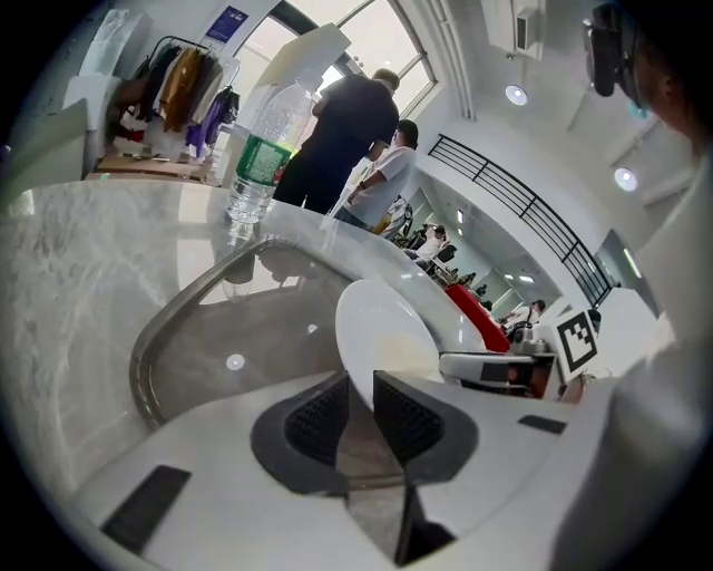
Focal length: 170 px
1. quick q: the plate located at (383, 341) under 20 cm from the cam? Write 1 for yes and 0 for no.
1
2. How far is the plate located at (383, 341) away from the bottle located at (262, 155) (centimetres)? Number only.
25.9
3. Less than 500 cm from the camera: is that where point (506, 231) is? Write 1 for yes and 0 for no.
1
